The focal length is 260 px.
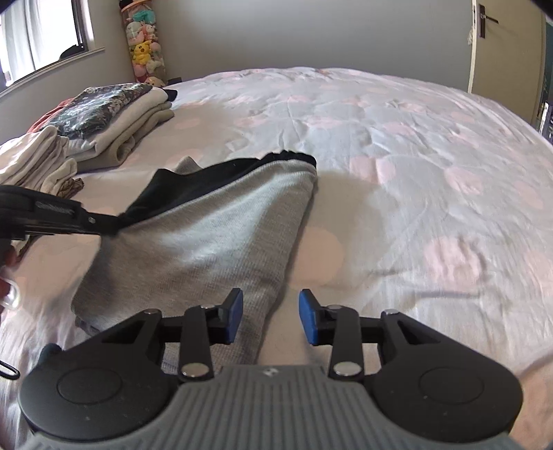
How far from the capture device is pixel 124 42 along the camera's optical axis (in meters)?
1.43

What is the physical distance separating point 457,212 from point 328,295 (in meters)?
0.21

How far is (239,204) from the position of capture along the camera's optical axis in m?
0.23

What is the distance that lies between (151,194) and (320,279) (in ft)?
0.65

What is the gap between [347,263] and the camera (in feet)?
0.74

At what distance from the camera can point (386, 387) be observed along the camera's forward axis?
4.7cm

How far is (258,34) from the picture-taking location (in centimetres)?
146.7

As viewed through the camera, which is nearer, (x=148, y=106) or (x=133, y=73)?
(x=148, y=106)

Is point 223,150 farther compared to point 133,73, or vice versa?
point 133,73

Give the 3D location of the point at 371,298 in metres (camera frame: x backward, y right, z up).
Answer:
(-0.197, 0.081, -0.053)

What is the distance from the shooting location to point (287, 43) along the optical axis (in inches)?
58.29

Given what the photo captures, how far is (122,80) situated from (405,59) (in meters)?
2.15

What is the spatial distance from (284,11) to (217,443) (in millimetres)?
2037

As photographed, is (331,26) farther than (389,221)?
Yes

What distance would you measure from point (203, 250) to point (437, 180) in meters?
0.33

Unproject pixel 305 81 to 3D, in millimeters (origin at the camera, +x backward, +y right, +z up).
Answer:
(-769, 112, 517)

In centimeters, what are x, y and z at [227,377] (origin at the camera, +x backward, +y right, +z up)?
(-5.3, -1.0, -3.3)

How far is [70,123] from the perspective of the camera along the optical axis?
391mm

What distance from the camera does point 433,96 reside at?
0.64 m

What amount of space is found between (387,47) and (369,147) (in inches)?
62.02

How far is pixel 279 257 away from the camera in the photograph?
0.19 metres

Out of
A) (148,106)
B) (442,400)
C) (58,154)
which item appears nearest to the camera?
(442,400)

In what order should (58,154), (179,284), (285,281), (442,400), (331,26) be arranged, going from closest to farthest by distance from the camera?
(442,400)
(179,284)
(285,281)
(58,154)
(331,26)
